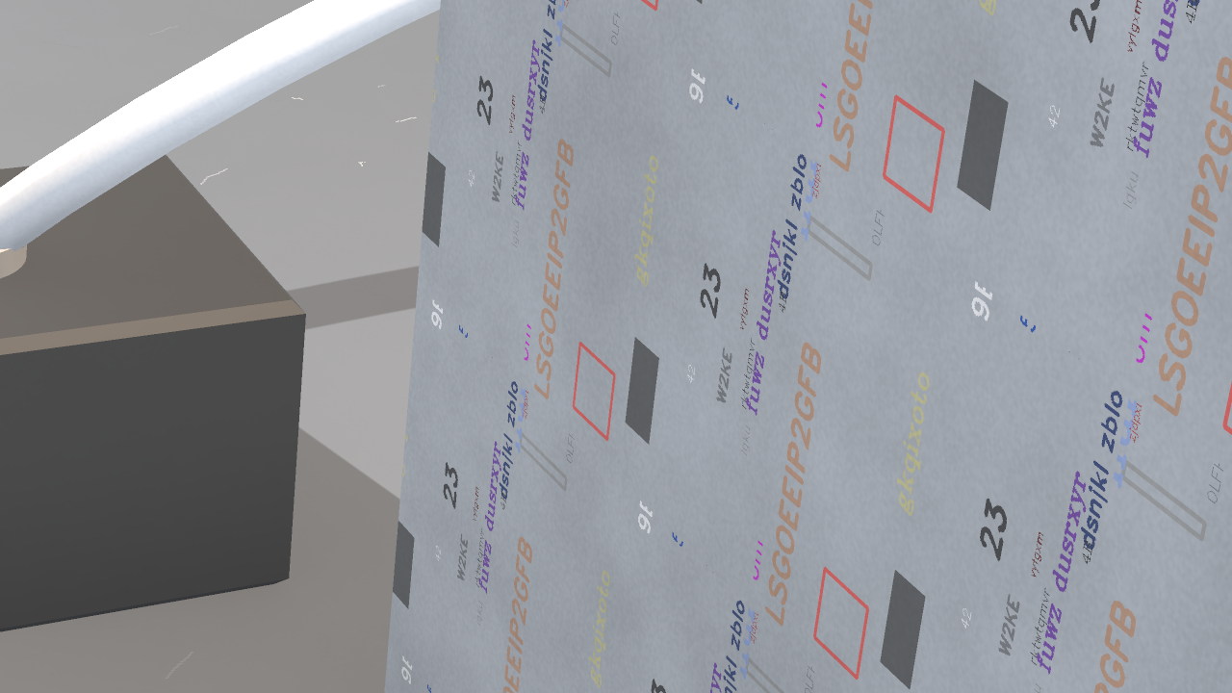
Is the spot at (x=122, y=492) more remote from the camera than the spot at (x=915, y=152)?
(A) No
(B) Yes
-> B
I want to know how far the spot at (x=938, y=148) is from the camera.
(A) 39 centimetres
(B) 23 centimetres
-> A
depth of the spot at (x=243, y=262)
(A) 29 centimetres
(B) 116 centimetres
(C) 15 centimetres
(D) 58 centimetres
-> D
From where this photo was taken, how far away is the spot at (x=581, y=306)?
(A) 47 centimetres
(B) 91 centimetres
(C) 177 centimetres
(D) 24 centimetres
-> A
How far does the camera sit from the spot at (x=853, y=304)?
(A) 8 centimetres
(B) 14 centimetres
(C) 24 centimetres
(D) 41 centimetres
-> D
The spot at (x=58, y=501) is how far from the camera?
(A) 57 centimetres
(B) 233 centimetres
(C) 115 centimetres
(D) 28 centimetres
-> A
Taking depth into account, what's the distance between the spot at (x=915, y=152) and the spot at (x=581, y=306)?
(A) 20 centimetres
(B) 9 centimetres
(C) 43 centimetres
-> B
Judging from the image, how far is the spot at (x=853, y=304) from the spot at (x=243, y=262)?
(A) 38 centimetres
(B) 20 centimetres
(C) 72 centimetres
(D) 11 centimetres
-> B
